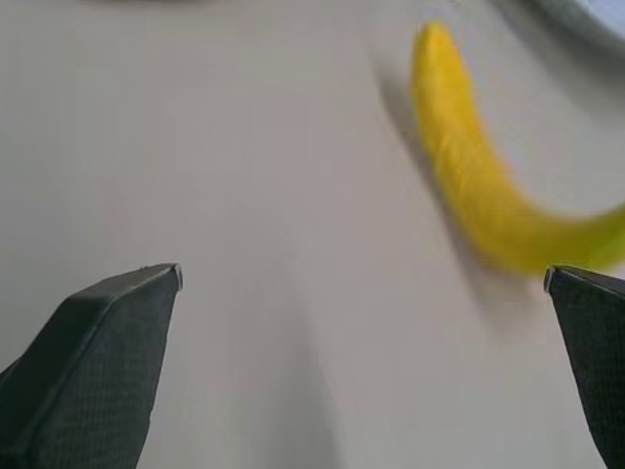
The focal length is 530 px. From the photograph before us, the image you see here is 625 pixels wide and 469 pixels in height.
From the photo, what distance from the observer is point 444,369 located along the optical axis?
0.183 m

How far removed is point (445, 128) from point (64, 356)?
195mm

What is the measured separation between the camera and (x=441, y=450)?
16.4cm

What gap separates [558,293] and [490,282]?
0.396ft

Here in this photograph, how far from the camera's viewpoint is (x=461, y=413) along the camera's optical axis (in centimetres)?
17.3

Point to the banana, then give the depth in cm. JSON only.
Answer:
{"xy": [493, 185], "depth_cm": 21.2}

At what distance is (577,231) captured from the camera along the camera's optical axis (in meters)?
0.168

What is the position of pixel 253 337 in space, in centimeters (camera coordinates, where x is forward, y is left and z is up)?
(17.5, 2.0, -3.4)

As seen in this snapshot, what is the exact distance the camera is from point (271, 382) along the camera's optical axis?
16.7cm

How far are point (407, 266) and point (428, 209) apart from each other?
35mm

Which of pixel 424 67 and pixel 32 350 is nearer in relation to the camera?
pixel 32 350

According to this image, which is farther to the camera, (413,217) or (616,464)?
(413,217)

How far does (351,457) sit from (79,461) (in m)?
0.113

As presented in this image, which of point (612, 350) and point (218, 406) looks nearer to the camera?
point (612, 350)

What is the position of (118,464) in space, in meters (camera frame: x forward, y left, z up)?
(0.072, 0.027, -0.031)

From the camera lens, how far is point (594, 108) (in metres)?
0.314

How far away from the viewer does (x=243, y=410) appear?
0.160 m

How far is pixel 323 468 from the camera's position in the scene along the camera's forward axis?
0.510 ft
